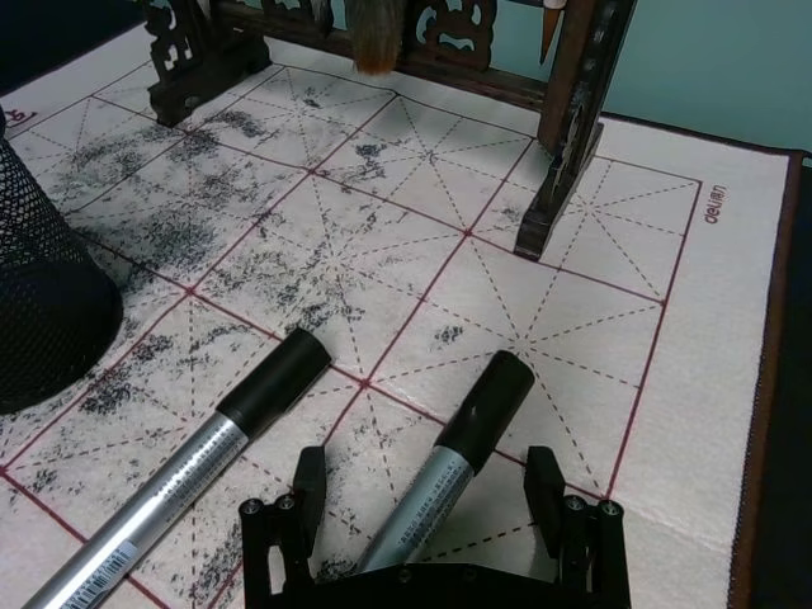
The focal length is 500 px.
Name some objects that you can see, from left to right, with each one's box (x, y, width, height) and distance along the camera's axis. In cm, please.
black mesh pen holder: [0, 123, 122, 291]; 18.9 cm
white calligraphy mat: [0, 38, 797, 571]; 26.0 cm
silver black marker: [23, 330, 308, 279]; 18.6 cm
dark wooden brush rack: [142, 0, 492, 259]; 31.9 cm
silver black marker: [355, 351, 179, 221]; 17.0 cm

